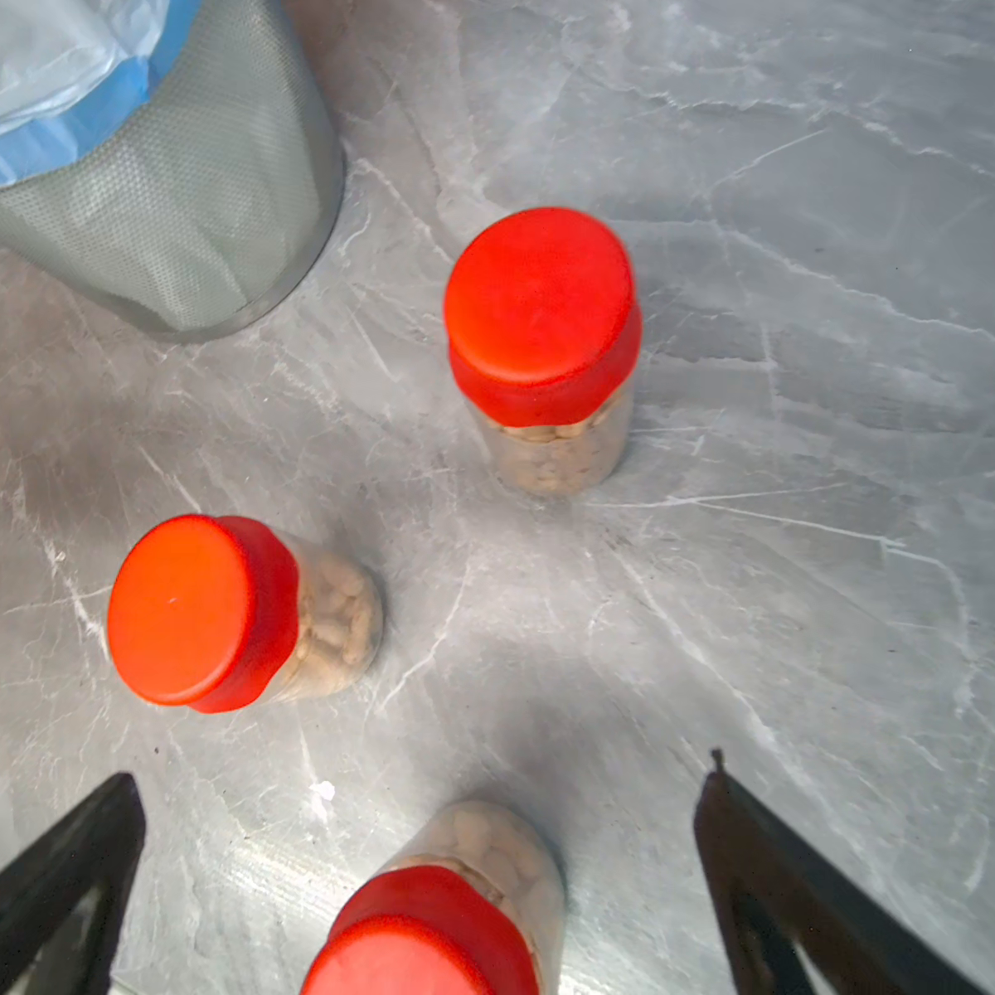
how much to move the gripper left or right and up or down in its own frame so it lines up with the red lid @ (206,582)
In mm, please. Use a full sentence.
To center the red lid @ (206,582) on the tool axis, the gripper moves 79 mm left and 33 mm down.
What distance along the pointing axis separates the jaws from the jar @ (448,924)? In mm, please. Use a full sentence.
In the pointing direction, the distance still to close between the jaws and the jar @ (448,924) is 26 mm.
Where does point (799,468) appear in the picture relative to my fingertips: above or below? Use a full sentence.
Point (799,468) appears above the fingertips in the picture.
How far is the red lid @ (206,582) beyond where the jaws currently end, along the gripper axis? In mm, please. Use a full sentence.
The red lid @ (206,582) lies ahead of the gripper tips, along the gripper axis, by 105 mm.
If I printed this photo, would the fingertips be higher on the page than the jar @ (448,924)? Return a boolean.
True.
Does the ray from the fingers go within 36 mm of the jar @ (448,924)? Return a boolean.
False
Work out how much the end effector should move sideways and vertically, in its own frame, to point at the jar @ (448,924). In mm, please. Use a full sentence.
Aligning the claw with the jar @ (448,924) in gripper coordinates takes 8 mm right and 84 mm down.
